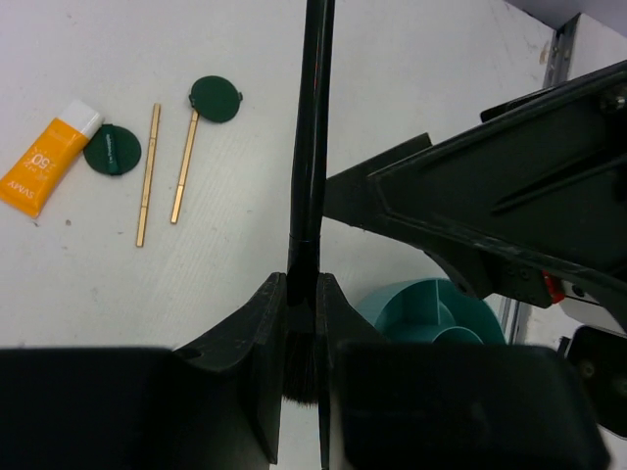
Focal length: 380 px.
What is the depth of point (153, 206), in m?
0.386
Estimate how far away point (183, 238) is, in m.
0.390
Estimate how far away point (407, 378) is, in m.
0.032
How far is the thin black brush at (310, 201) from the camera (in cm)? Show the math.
Physical size ≈ 1.1 cm
Edges: (291, 200), (323, 202)
Apparent size = √((323 - 291)² + (202 - 200)²) = 32 px
Depth = focal length · physical size / apparent size = 380 · 1.1 / 32 = 13.1 cm
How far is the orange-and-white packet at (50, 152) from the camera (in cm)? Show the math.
Physical size ≈ 11.5 cm
Edges: (13, 206), (84, 104)
Apparent size = √((84 - 13)² + (206 - 104)²) = 124 px
Depth = focal length · physical size / apparent size = 380 · 11.5 / 124 = 35.2 cm
